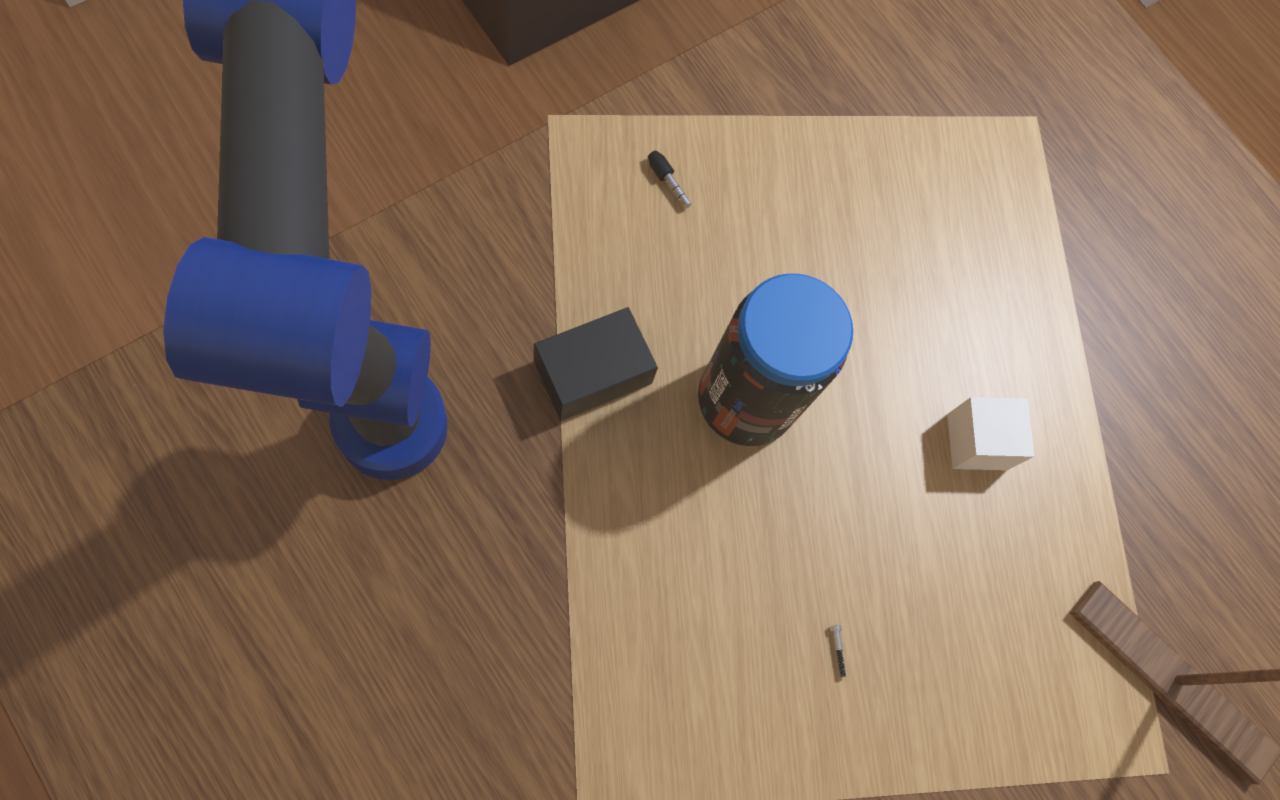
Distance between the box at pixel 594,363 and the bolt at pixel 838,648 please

Somewhere around 25.1cm.

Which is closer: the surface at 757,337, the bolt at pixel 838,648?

Should be the surface at 757,337.

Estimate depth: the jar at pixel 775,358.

Roughly 58.3cm.

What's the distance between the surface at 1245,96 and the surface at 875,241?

That's roughly 167.4cm.

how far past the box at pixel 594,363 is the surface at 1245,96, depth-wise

The surface at 1245,96 is 133.0cm farther back.

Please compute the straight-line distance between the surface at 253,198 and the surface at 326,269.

roughly 4.8cm

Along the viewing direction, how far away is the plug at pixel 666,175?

About 76.7cm.

